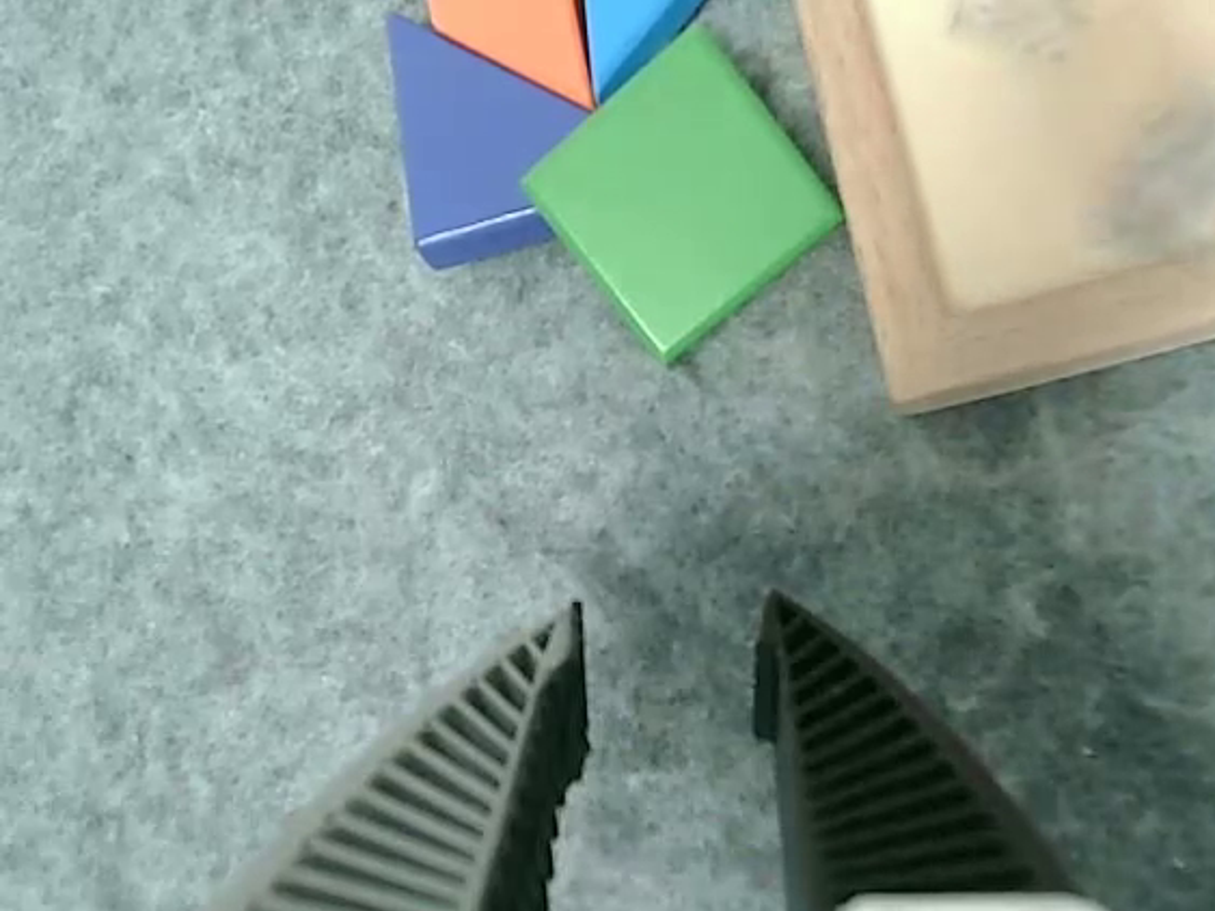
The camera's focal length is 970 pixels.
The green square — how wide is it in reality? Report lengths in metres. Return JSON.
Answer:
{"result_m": 0.034}
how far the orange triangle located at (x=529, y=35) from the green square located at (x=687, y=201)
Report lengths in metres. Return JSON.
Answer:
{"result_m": 0.046}
